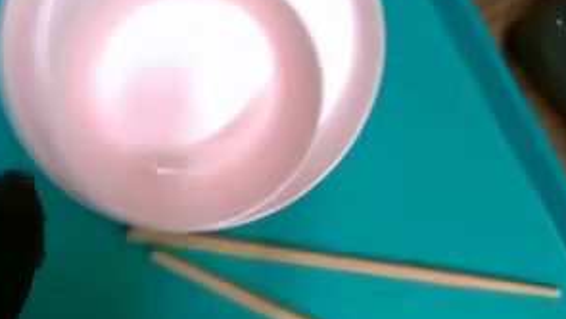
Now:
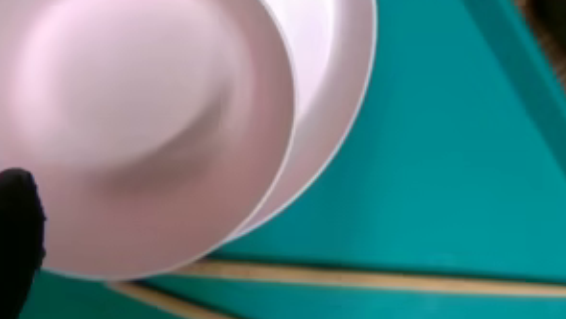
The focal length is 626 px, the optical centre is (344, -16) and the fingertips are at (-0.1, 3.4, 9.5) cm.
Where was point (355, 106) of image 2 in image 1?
[363, 116]
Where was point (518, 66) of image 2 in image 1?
[496, 93]
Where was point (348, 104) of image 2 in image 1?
[357, 114]
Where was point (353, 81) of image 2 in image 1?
[365, 93]
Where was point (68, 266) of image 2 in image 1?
[133, 224]
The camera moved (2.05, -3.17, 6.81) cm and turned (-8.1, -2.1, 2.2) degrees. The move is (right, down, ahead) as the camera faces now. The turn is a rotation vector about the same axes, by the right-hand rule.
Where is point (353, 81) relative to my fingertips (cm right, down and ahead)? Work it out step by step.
Match in image 1: (365, 93)
Lens distortion: small
Corrected for the turn = (365, 93) rotated by (8.1, 2.1, -2.2) degrees = (390, 2)
Disparity in y = 2 - 81 = -79 px
Pixels from centre = 2 - (-16) = 18 px
Depth = (focal length * move down - pixels from centre * move ahead) / disparity = (626 * (-3.17) - 18 * 6.81) / (-79) = (-1984.42 - 122.58) / (-79) = -2107 / (-79) = 26.7 cm
Right of the camera = (x - centre x) * depth / focal length = (353 - 344) * 26.7 / 626 = 0.4 cm
Down from the camera = (y - centre y) * depth / focal length = (81 - (-16)) * 26.7 / 626 = 4.1 cm
Offset = (right, down, depth) - fingertips = (0.4, 4.1, 26.7) - (-0.1, 3.4, 9.5) = (0.5, 0.7, 17.2) cm
Between the fingers? no
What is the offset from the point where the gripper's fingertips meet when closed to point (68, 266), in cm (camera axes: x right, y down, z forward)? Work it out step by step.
Match in image 1: (133, 224)
Lens distortion: small
Corrected for the turn = (133, 224) rotated by (8.1, 2.1, -2.2) degrees = (174, 132)
Disparity in y = 132 - 266 = -134 px
Pixels from centre = 132 - (-16) = 148 px
Depth = (focal length * move down - pixels from centre * move ahead) / disparity = (626 * (-3.17) - 148 * 6.81) / (-134) = (-1984.42 - 1007.88) / (-134) = -2992.3 / (-134) = 22.3 cm
Right of the camera = (x - centre x) * depth / focal length = (68 - 344) * 22.3 / 626 = -9.8 cm
Down from the camera = (y - centre y) * depth / focal length = (266 - (-16)) * 22.3 / 626 = 10.0 cm
Offset = (right, down, depth) - fingertips = (-9.8, 10.0, 22.3) - (-0.1, 3.4, 9.5) = (-9.7, 6.6, 12.8) cm
Between the fingers? no
